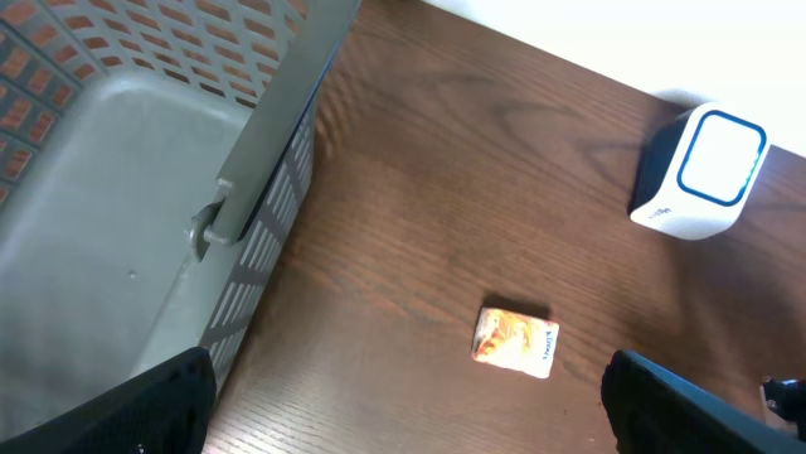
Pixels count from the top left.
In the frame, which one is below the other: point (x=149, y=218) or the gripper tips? The gripper tips
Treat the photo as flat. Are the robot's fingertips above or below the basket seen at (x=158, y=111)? Below
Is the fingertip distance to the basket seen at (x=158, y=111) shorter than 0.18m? No
